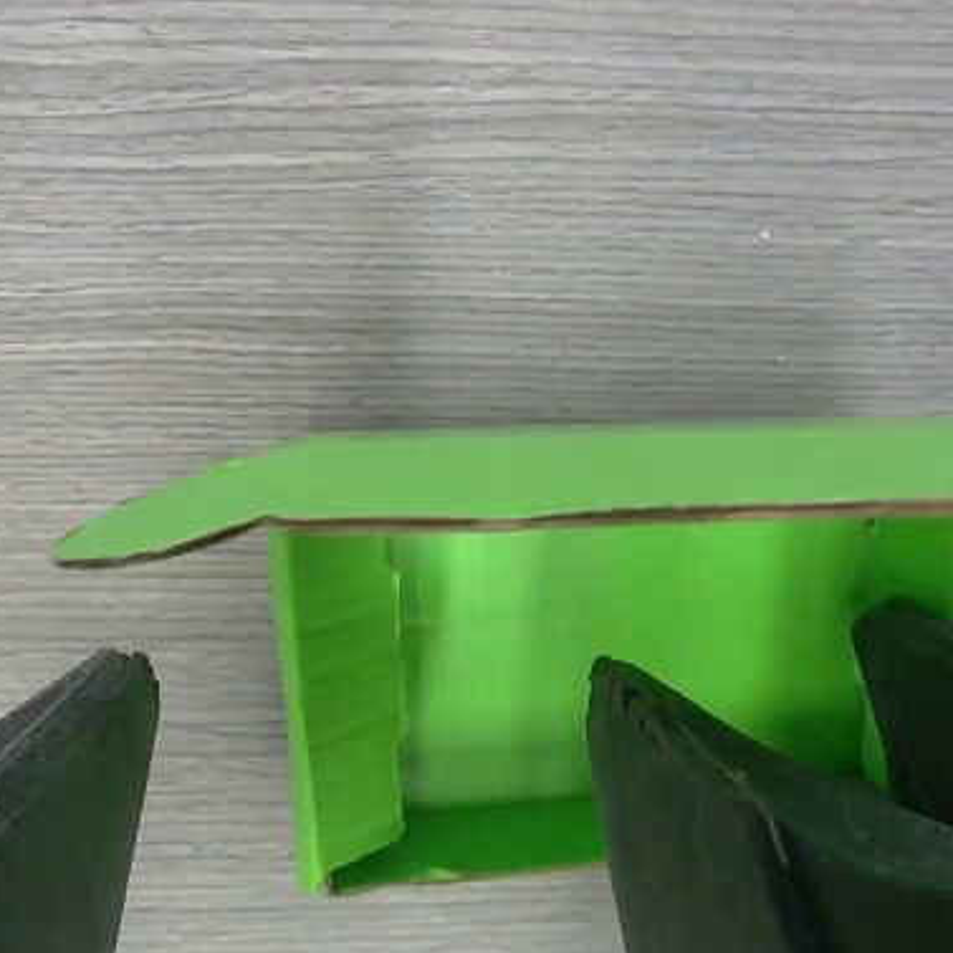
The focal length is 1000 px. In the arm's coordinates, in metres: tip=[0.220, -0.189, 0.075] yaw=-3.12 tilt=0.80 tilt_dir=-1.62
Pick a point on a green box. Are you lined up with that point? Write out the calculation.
Green box: pixel (458, 572)
Going straight down, the gripper lands at: (357, 647)
Gap right in the image: about 0.022 m
Gap up in the image: about 0.013 m
Image right, in the arm's axes = (cos(yaw), sin(yaw)) = (cos(-3.12), sin(-3.12)) = (-1.000, -0.022)
Image up, in the arm's axes = (-sin(yaw), cos(yaw)) = (0.022, -1.000)
Move = gap right * image right + gap up * image up = 0.022 * (-1.000, -0.022) + 0.013 * (0.022, -1.000) = (-0.022, -0.013) m
Goal = tip + move = (0.220, -0.189) + (-0.022, -0.013) = (0.198, -0.202) m
Distance to move = sqrt((-0.022)^2 + (-0.013)^2) = 0.026 m
Lined up (within 0.02 m)? 0.026 >= 0.02, so no
